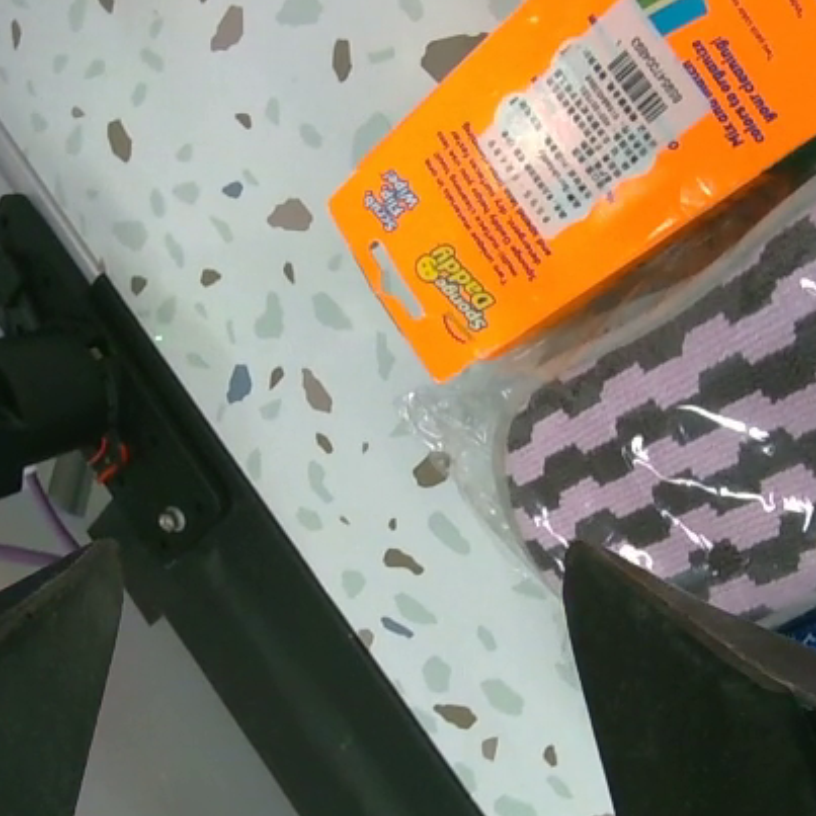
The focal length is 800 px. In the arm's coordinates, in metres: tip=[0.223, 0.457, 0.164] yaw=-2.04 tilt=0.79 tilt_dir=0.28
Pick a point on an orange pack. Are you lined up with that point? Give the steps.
Orange pack: at (598, 130)
Spot straight below the gripper: (540, 435)
Error right in the image ≈ 0.009 m
Error up in the image ≈ 0.080 m
Image right, in the arm's axes = (cos(yaw), sin(yaw)) = (cos(-2.04), sin(-2.04)) = (-0.452, -0.892)
Image up, in the arm's axes = (-sin(yaw), cos(yaw)) = (0.892, -0.452)
Move = error right * image right + error up * image up = 0.009 * (-0.452, -0.892) + 0.080 * (0.892, -0.452) = (0.067, -0.044) m
Target = tip + move = (0.223, 0.457) + (0.067, -0.044) = (0.290, 0.413) m
Length of the move = sqrt(0.067^2 + (-0.044)^2) = 0.080 m
Lined up (within 0.02 m)? 0.080 >= 0.02, so no
